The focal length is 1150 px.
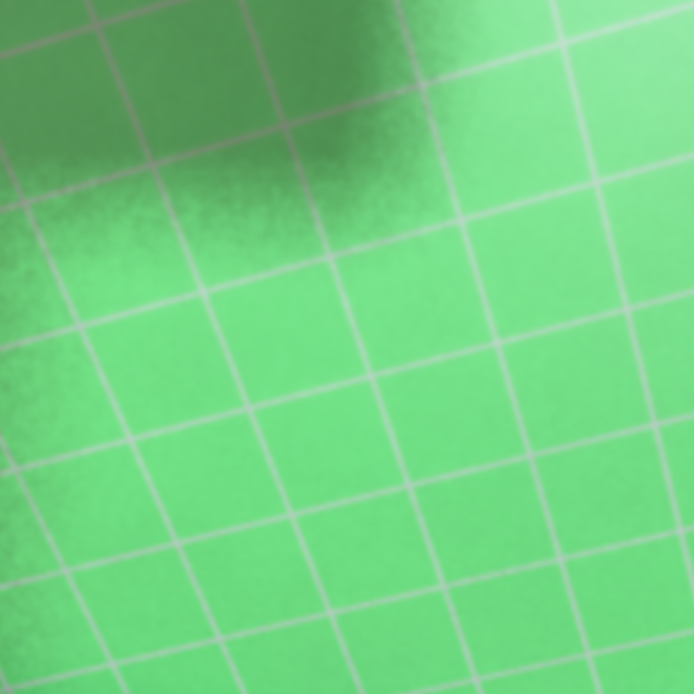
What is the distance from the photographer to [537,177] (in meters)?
0.084

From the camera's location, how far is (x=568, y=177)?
0.083 m

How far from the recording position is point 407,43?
81 mm

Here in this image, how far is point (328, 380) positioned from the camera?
3.60 inches

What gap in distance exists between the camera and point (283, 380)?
3.61 inches
